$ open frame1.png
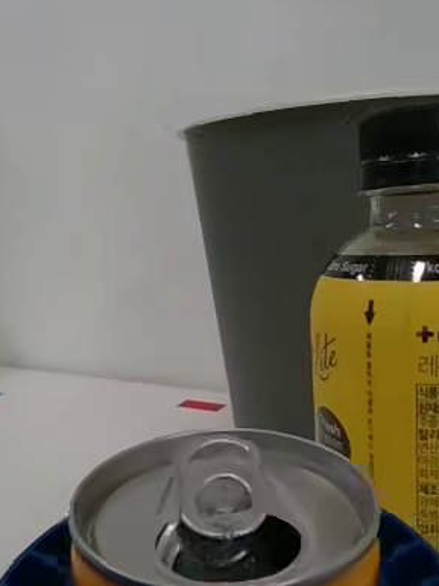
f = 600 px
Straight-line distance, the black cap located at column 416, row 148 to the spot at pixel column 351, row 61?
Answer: Approx. 35.0cm.
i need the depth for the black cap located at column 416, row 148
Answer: Approx. 15.3cm.
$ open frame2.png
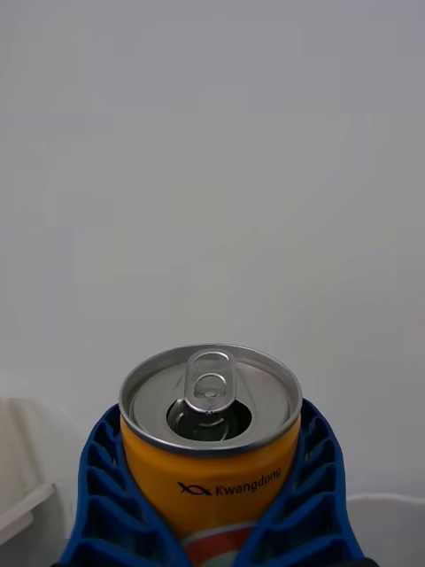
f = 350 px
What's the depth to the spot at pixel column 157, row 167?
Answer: Approx. 39.7cm.
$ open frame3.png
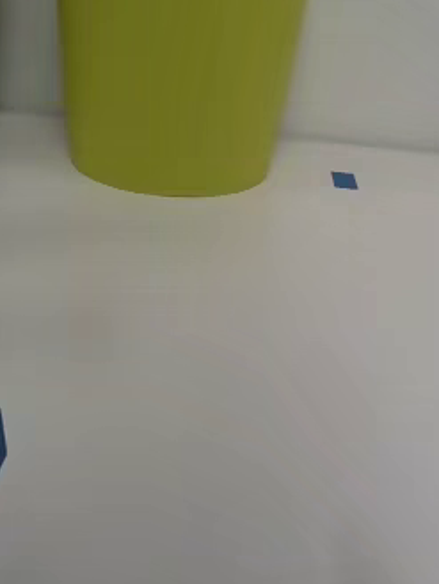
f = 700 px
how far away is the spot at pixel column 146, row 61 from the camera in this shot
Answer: Approx. 43.8cm.
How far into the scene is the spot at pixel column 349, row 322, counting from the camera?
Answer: Approx. 36.4cm.
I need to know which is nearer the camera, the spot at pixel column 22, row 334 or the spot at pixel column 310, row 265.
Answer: The spot at pixel column 22, row 334.
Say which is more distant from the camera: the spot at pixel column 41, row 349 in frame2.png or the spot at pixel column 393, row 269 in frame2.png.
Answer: The spot at pixel column 41, row 349 in frame2.png.
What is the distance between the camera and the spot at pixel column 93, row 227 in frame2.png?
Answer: Approx. 48.2cm.
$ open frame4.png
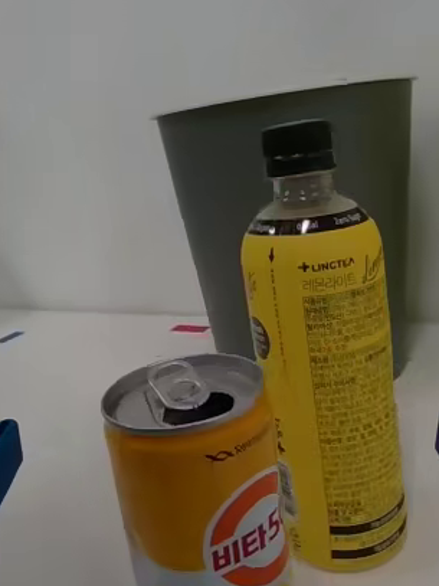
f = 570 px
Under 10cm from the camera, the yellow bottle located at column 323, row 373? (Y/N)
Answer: N.
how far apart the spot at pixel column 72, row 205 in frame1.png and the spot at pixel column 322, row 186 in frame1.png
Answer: Approx. 42.7cm.
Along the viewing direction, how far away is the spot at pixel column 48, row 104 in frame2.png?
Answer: Approx. 49.6cm.
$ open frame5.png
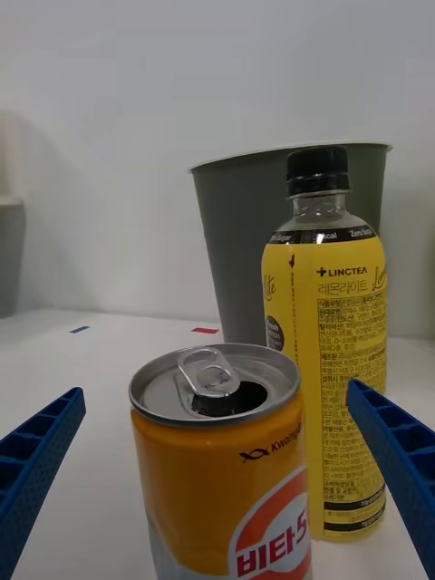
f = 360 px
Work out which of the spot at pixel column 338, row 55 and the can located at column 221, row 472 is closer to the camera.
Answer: The can located at column 221, row 472.
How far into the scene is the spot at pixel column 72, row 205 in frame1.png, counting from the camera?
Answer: Approx. 65.6cm.
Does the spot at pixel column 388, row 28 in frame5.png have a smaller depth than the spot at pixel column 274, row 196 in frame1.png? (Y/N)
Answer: N.
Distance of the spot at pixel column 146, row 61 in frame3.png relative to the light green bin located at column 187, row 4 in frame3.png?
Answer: Approx. 4.6cm.
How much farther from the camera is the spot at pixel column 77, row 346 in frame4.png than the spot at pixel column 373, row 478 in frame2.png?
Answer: 33.3cm.
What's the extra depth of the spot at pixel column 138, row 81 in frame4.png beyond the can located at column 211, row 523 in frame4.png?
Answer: Approx. 46.3cm.
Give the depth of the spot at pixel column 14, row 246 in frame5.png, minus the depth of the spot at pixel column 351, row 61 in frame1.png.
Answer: 40.6cm.
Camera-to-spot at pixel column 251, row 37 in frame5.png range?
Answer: Approx. 46.7cm.
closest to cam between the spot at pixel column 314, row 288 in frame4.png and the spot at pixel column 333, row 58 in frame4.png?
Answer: The spot at pixel column 314, row 288 in frame4.png.
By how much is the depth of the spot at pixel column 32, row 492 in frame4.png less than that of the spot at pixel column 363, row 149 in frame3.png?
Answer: 25.5cm.
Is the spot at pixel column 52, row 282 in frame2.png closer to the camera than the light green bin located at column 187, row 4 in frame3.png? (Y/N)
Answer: N.
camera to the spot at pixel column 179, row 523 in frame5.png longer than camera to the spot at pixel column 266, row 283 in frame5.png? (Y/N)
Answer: N.
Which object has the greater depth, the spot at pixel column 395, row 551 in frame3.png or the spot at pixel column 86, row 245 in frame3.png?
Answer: The spot at pixel column 86, row 245 in frame3.png.
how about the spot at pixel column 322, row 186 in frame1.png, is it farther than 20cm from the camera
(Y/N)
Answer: Y.
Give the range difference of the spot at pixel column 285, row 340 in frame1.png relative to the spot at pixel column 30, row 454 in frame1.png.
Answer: Approx. -15.1cm.
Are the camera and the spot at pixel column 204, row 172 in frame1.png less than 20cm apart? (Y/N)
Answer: N.
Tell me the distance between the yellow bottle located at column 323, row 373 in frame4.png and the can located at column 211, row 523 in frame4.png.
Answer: Approx. 9.5cm.
